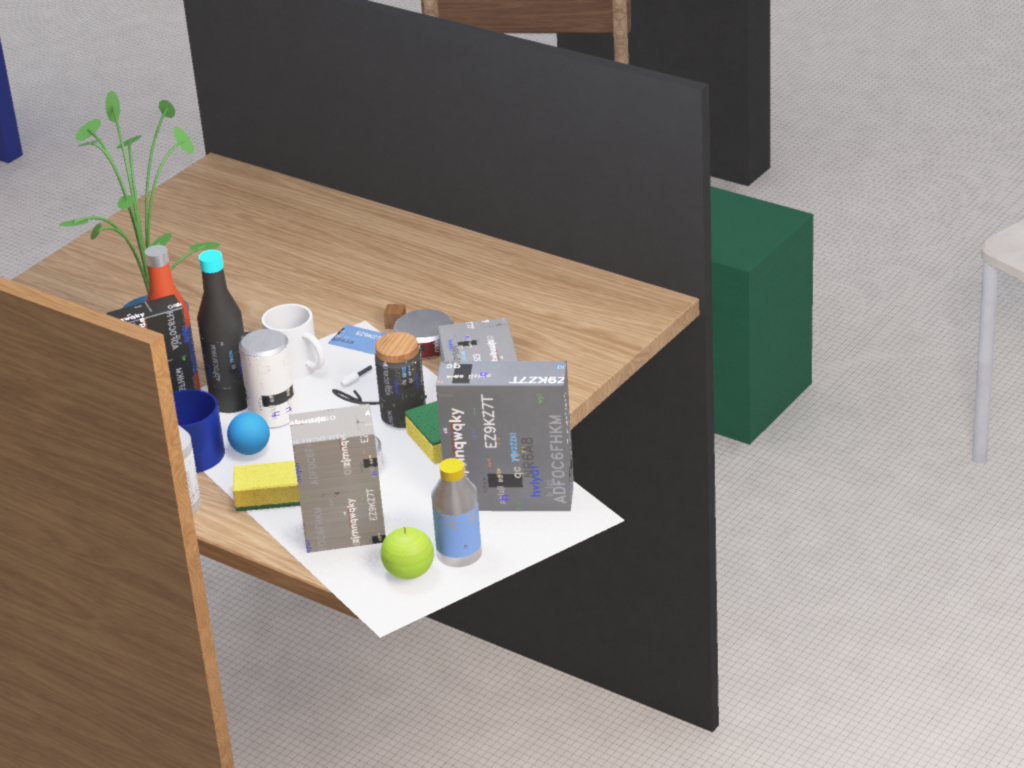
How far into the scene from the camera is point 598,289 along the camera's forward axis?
348.8 centimetres

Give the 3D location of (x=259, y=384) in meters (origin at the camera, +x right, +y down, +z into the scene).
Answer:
(-0.335, 0.001, 3.195)

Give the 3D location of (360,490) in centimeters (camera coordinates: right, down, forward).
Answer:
(-18.6, 13.1, 296.2)

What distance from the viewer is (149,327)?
3.15 metres

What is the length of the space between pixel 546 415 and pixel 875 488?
1597 millimetres

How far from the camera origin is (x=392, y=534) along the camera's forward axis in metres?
2.93

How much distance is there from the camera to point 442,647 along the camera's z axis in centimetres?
411.9

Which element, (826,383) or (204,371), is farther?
(826,383)

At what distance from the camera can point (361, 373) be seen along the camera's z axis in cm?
332.4

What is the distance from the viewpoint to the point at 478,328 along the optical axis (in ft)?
10.86

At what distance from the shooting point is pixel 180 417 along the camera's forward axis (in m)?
3.21

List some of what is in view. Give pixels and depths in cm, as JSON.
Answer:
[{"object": "ball", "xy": [248, 433], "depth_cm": 315.2}, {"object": "can", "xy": [268, 376], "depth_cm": 318.8}]

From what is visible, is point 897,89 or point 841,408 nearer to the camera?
point 841,408

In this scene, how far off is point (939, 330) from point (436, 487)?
216.9 cm

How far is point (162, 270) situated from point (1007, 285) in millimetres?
2328

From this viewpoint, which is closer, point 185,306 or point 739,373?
point 185,306

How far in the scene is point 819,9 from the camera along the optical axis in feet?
20.16

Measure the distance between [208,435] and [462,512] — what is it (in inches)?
16.34
